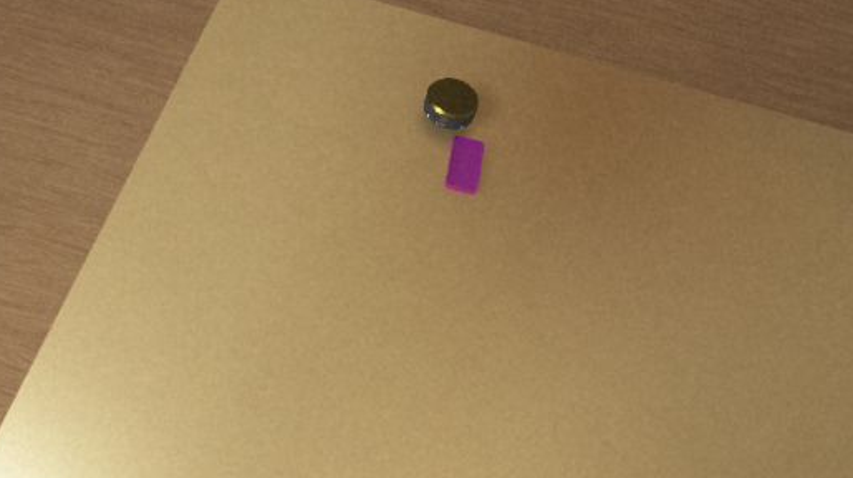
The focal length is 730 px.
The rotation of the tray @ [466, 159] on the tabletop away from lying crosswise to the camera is 81°.
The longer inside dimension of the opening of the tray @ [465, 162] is 0.10 m.
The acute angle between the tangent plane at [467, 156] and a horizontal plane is 0°.
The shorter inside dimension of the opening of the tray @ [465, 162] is 0.05 m.
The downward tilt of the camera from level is 56°.
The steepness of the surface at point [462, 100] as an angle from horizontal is 0°.
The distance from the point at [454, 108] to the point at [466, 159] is 0.08 m.
